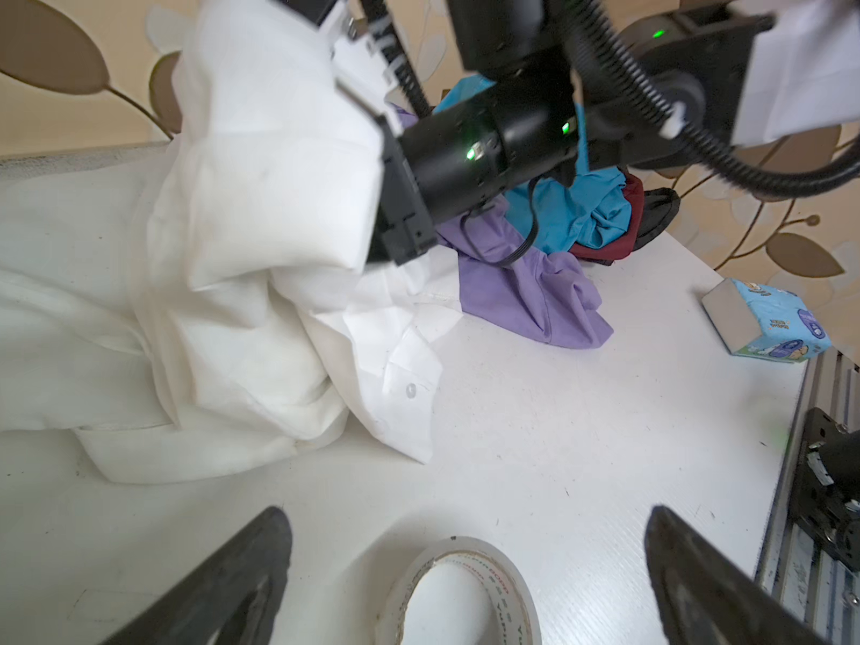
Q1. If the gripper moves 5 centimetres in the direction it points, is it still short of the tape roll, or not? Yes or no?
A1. Yes.

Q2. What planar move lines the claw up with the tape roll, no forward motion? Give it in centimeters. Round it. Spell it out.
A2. Zero centimetres to the right; thirteen centimetres down.

